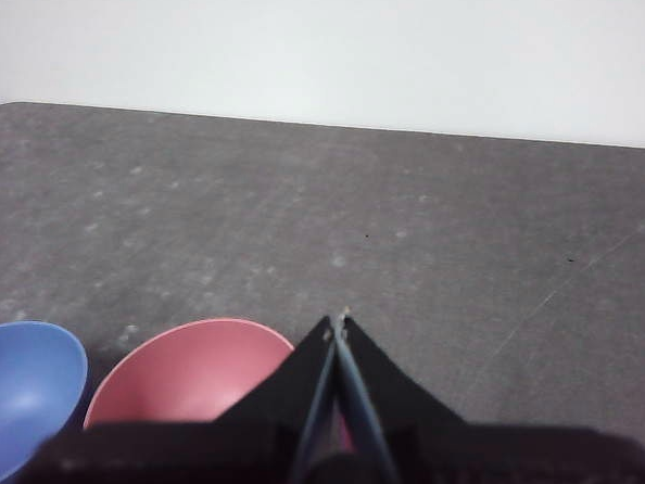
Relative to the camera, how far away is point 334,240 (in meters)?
0.578

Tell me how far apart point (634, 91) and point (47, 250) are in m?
0.793

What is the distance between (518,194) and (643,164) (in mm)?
202

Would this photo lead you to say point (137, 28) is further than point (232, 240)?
Yes

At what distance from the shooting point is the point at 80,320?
1.630ft

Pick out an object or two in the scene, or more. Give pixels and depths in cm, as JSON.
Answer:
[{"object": "blue bowl", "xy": [25, 393], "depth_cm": 42.0}, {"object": "red bowl", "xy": [191, 370], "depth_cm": 39.5}]

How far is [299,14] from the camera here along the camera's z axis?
28.46 inches

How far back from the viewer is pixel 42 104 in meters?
0.931

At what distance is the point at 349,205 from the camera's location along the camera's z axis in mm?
631

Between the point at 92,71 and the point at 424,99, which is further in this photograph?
the point at 92,71

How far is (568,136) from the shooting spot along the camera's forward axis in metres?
0.731

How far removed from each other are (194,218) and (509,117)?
48.7 centimetres

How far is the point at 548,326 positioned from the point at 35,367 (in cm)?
45.6

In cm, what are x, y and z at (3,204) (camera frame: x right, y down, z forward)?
(-42.6, -5.0, 67.0)

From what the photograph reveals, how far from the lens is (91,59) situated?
0.857 metres

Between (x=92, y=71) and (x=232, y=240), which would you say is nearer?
(x=232, y=240)

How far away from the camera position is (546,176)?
66.0 cm

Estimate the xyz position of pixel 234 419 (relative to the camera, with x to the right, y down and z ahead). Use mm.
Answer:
(-14, 28, 79)
